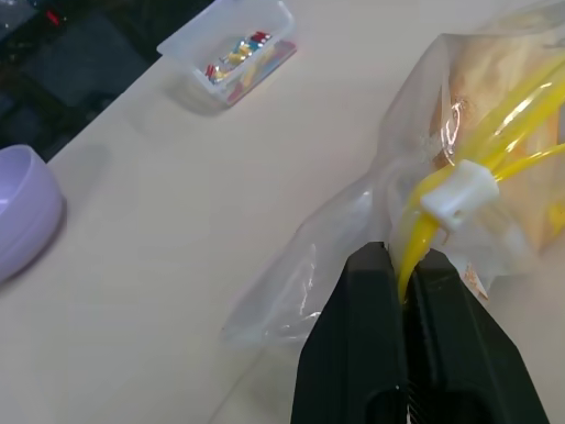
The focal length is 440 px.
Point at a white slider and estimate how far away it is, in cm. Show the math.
Pixel: (471, 188)
Opposite edges: (437, 218), (488, 170)
Size in the image = sqrt((488 - 437)^2 + (218 - 170)^2) = 70 px
Physical size: about 1.2 cm
Depth = focal length * physical size / size in the image = 440 * 1.2 / 70 = 7.5 cm
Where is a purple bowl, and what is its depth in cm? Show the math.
Pixel: (31, 202)
Opposite edges: (30, 147), (30, 260)
Size in the image = 260 - 147 = 113 px
Physical size: about 9.3 cm
Depth = focal length * physical size / size in the image = 440 * 9.3 / 113 = 36.2 cm
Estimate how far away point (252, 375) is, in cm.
20.6
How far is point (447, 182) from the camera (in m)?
0.076
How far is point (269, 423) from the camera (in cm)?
18.9
